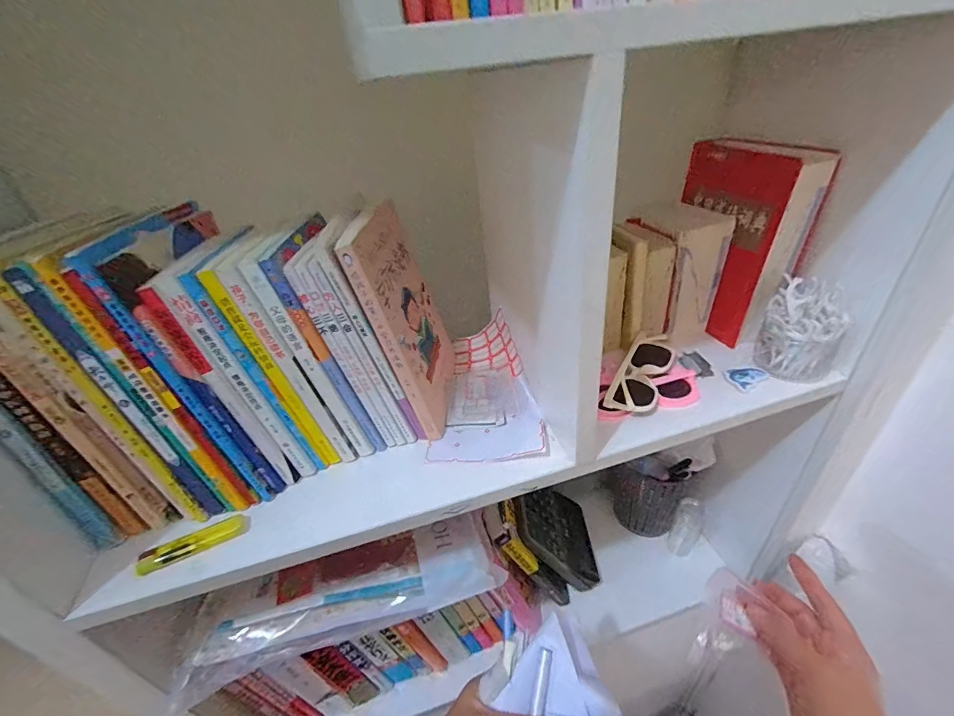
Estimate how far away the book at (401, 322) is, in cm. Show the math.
Opposite edges: (356, 217), (445, 430)
Physical size parallel to the image plane ≈ 23.5 cm
Size in the image = √((445 − 356)² + (430 − 217)²) = 231 px
Focal length ≈ 420 px
Depth = focal length × physical size ÷ size in the image = 420 × 23.5 ÷ 231 = 42.7 cm
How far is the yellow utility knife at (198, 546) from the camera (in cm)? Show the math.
Opposite edges: (134, 568), (250, 520)
Physical size parallel to the image plane ≈ 10.4 cm
Size in the image = √((250 − 134)² + (568 − 520)²) = 126 px
Depth = focal length × physical size ÷ size in the image = 420 × 10.4 ÷ 126 = 34.7 cm
